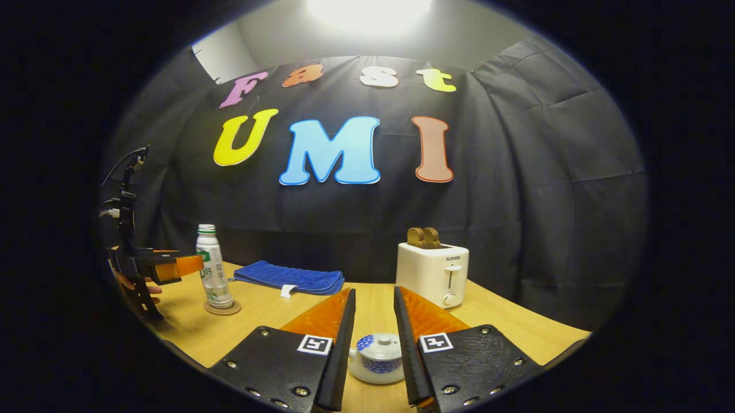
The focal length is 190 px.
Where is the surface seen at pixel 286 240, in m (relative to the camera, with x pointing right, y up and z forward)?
(-0.282, -0.112, 0.574)

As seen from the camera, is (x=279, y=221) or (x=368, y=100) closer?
(x=279, y=221)

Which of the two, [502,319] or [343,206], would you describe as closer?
[502,319]

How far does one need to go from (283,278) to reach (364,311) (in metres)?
0.276

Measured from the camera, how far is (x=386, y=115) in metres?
0.653

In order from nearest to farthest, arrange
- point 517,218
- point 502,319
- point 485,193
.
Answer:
point 502,319 < point 517,218 < point 485,193

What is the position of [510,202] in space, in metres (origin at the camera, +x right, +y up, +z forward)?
(0.502, 0.034, 0.505)

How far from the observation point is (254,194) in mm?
574

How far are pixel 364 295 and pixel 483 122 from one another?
3.017ft

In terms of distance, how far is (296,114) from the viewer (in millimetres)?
638

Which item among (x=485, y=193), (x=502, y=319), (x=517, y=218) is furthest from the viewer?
(x=485, y=193)

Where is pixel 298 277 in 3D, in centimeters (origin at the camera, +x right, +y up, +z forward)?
(-21.7, -23.4, 50.1)

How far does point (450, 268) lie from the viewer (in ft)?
1.077

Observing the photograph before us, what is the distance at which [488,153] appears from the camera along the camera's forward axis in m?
0.597

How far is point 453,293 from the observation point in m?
0.326

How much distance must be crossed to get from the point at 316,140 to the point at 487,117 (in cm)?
77.4

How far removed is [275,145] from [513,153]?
0.931 m

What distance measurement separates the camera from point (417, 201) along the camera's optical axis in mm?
609

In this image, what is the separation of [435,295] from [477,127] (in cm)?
78.0

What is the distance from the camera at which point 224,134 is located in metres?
0.605

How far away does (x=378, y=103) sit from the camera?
0.665 m

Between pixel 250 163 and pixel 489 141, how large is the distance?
3.229 ft
